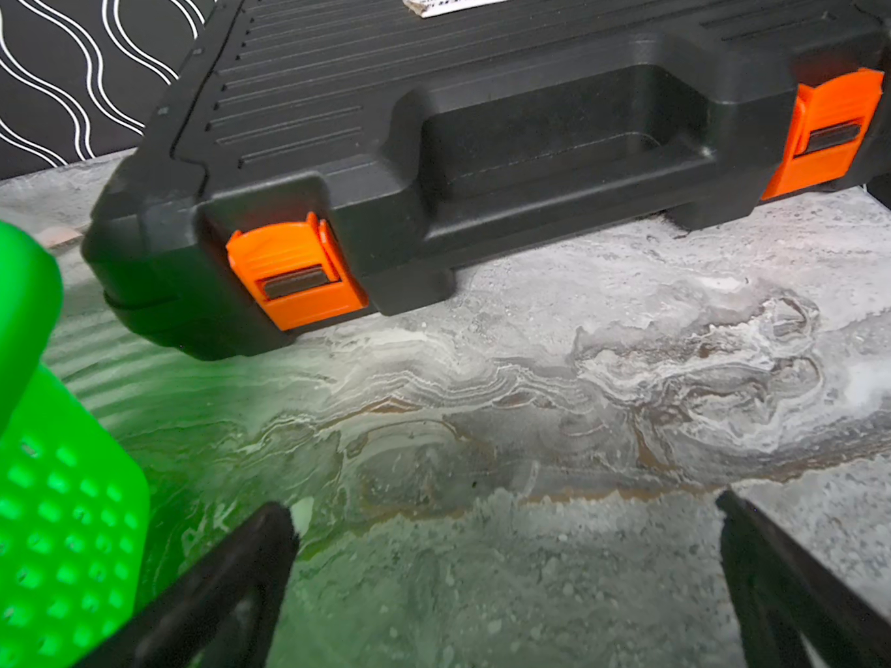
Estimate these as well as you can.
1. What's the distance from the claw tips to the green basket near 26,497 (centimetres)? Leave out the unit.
12.2
